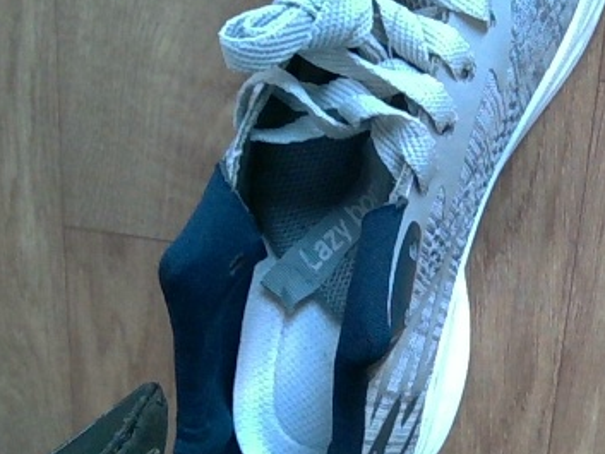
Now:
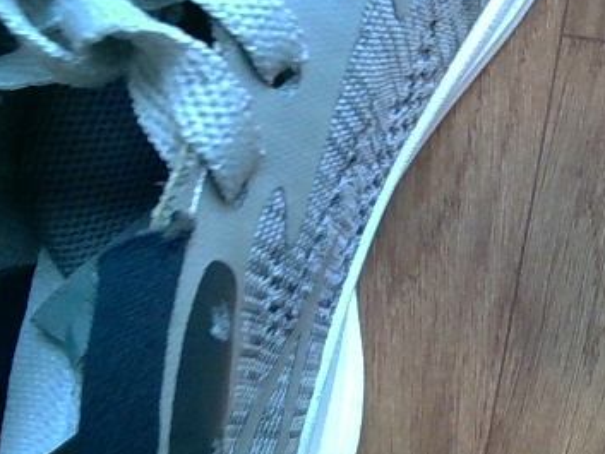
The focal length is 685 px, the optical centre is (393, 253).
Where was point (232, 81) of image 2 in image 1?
[428, 135]
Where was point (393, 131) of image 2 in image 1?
[494, 152]
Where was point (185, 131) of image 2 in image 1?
[407, 158]
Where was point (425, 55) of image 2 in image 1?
[512, 107]
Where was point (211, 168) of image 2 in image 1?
[417, 176]
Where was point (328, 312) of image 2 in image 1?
[456, 263]
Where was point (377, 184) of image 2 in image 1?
[485, 185]
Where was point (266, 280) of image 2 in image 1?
[432, 236]
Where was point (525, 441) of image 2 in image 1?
[586, 364]
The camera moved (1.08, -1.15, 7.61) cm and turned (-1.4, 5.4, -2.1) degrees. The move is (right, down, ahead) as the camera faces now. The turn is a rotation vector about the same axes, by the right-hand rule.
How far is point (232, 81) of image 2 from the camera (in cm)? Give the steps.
In image 1: (428, 135)
Lens distortion: small
With the camera's turn undone = (428, 135) rotated by (1.4, -5.4, 2.1) degrees = (368, 118)
Shift in x = 368 − 232 = 136 px
Pixels from centre = 368 − 393 = -25 px
Depth = (focal length × move right − pixels from centre × move ahead) ÷ shift = (685 × 1.08 − (-25) × 7.61) ÷ 136 = (739.8 − (-190.25)) ÷ 136 = 930.05 ÷ 136 = 6.8 cm
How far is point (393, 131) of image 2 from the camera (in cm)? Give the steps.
In image 1: (494, 152)
Lens distortion: small
With the camera's turn undone = (494, 152) rotated by (1.4, -5.4, 2.1) degrees = (433, 138)
Shift in x = 433 − 393 = 40 px
Pixels from centre = 433 − 393 = 40 px
Depth = (focal length × move right − pixels from centre × move ahead) ÷ shift = (685 × 1.08 − 40 × 7.61) ÷ 40 = (739.8 − 304.4) ÷ 40 = 435.4 ÷ 40 = 10.9 cm
